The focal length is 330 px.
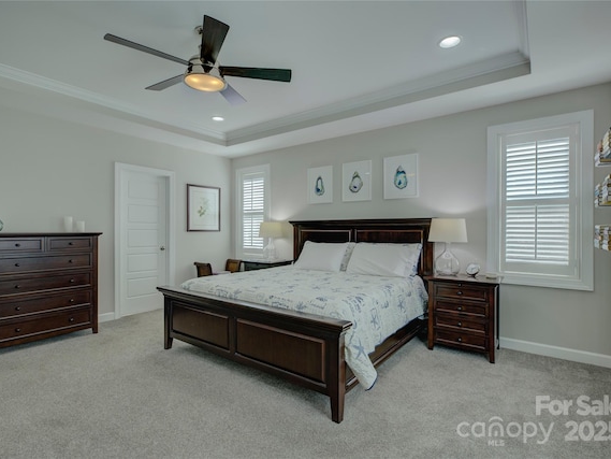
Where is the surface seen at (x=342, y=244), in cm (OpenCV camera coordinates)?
(47, 19, 434)

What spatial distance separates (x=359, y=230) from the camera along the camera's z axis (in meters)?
4.51

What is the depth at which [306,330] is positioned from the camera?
2.37 metres

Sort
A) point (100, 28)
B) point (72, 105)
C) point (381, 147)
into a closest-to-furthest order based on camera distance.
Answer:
point (100, 28) < point (72, 105) < point (381, 147)

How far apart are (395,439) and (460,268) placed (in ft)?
7.88

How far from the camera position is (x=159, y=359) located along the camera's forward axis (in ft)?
10.5

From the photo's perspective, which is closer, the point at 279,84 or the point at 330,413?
the point at 330,413

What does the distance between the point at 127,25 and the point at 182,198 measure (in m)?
3.14

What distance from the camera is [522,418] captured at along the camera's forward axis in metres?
2.24

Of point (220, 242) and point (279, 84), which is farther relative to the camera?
point (220, 242)

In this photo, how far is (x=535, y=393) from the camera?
2.56 metres

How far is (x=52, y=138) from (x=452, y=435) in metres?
5.04

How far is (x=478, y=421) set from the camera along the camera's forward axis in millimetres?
2193

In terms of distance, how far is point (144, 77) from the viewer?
3421 mm

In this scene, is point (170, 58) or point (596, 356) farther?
point (596, 356)

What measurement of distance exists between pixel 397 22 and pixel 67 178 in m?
4.15

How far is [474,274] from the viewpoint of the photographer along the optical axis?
140 inches

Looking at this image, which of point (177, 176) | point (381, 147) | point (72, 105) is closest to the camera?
point (72, 105)

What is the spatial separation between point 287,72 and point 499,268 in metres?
2.97

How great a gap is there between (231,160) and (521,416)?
18.2ft

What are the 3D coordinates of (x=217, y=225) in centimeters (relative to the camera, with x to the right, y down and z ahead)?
(-160, -8, 604)

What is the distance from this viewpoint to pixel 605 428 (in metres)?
2.13

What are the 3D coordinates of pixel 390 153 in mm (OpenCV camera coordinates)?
(1122, -1010, 4435)
